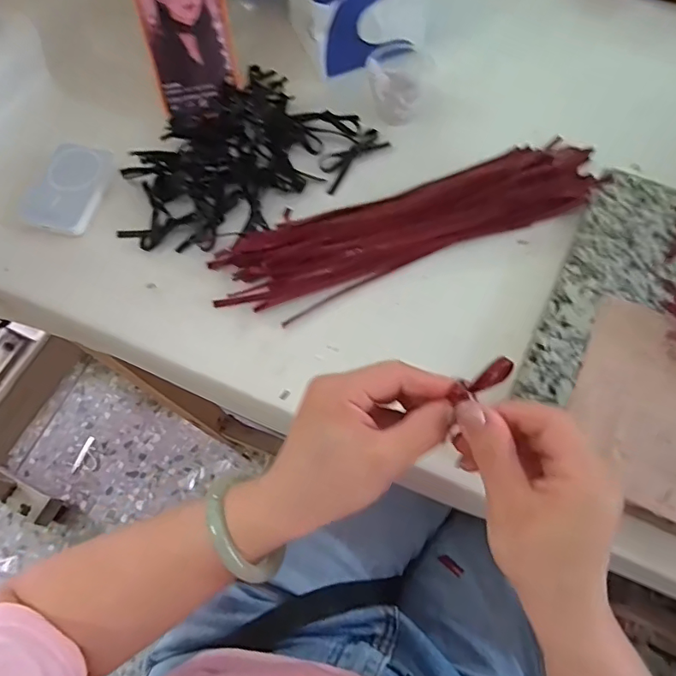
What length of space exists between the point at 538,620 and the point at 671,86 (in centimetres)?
49.2

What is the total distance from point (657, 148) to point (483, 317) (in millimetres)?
243

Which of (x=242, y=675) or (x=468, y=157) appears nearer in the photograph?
(x=242, y=675)

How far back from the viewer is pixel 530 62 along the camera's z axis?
540 mm

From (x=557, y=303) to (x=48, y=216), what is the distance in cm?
46.4

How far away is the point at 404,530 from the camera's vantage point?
0.47 meters

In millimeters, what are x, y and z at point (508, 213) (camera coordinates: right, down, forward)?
(152, -111, 453)

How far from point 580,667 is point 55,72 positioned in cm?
66.9

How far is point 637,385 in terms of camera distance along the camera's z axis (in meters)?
0.38

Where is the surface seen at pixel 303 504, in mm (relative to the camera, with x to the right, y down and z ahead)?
(-19, 92, 280)

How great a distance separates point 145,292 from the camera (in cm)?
45.4

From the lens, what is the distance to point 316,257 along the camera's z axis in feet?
1.46

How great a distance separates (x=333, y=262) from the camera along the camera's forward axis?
17.54 inches

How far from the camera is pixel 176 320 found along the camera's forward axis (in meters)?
0.44

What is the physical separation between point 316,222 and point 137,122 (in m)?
0.23

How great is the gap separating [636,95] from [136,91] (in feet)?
1.63

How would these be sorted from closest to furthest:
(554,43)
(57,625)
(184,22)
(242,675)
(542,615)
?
(542,615), (57,625), (242,675), (184,22), (554,43)

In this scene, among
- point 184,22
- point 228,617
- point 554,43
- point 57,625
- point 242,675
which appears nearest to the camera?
point 57,625

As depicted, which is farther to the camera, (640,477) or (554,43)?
(554,43)

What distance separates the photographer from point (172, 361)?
443 mm

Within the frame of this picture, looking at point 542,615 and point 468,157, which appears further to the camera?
point 468,157

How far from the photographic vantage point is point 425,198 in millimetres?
451

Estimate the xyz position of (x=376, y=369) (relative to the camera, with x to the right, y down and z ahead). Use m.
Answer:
(0.021, 0.017, 0.283)
